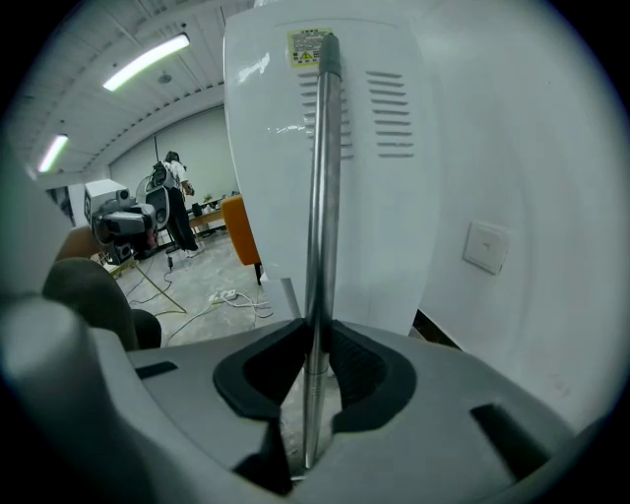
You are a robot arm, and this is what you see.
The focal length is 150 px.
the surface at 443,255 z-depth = 0.246 m
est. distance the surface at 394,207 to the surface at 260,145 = 0.193 m
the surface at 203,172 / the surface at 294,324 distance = 3.884 m
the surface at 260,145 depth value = 0.154 m
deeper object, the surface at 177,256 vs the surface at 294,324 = the surface at 177,256
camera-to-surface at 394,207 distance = 0.191 m
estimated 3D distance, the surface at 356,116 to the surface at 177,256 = 2.804 m
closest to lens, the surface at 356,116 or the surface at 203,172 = the surface at 356,116
